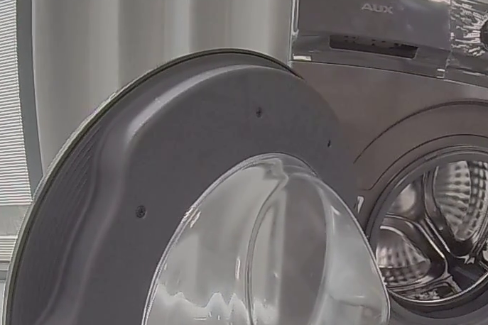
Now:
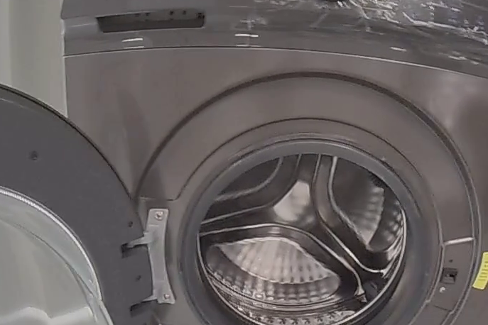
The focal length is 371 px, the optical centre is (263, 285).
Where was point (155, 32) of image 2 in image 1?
[376, 56]
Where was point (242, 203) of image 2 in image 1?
hidden
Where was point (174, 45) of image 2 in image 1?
[389, 69]
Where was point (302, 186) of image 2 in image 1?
[412, 184]
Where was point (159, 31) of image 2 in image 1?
[379, 56]
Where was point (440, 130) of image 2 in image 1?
out of view
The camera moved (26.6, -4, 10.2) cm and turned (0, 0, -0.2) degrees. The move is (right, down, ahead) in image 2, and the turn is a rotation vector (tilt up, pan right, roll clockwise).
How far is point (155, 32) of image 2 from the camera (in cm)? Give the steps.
Match in image 1: (376, 56)
Lens distortion: too large to triangulate
Depth ≈ 33.6 cm
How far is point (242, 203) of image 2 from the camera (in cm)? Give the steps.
Match in image 1: hidden, so can't triangulate
Depth ≈ 72.3 cm
